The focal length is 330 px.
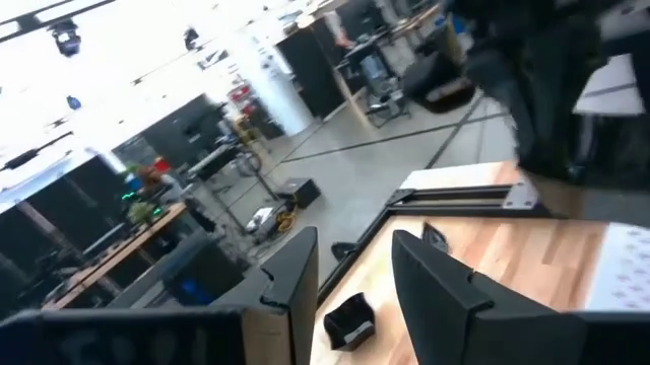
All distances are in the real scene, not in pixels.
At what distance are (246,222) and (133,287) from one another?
51.25 inches

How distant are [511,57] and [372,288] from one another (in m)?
0.501

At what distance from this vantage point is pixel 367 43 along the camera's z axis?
4349mm

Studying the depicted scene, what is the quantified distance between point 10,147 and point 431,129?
167.58 inches

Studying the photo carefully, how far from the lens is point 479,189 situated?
665 mm

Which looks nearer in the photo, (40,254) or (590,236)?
(590,236)

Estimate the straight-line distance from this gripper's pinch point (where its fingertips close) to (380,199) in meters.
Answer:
2.701

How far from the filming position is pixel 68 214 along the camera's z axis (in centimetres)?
333.1

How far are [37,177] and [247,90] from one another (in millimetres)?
2917

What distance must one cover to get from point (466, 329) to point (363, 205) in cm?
282.5

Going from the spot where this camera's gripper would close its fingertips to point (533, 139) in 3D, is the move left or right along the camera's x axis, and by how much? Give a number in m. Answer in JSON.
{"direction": "right", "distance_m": 0.121}

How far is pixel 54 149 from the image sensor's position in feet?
11.412

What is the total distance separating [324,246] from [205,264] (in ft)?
3.261

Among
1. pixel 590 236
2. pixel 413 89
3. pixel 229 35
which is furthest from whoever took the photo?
pixel 229 35

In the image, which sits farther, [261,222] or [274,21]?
[274,21]

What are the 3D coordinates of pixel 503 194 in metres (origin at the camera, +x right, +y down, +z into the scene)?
(0.332, 0.017, 0.619)

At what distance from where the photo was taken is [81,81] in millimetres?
3739

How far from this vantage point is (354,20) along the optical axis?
4.268 metres

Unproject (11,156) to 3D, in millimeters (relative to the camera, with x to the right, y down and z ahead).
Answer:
(-3164, -289, 3258)

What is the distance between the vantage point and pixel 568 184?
0.215 metres

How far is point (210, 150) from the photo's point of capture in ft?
10.825

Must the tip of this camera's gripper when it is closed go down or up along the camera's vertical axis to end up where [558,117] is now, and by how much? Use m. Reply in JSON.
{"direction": "up", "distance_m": 0.061}

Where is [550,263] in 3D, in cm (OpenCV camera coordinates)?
(31.8, 11.1, 46.4)

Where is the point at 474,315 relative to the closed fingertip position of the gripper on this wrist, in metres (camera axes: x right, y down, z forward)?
(0.016, 0.004, -0.051)

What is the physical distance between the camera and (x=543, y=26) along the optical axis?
0.653 ft

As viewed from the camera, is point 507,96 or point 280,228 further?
point 280,228

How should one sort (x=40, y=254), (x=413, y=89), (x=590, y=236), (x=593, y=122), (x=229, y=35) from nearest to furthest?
(x=593, y=122) < (x=413, y=89) < (x=590, y=236) < (x=40, y=254) < (x=229, y=35)
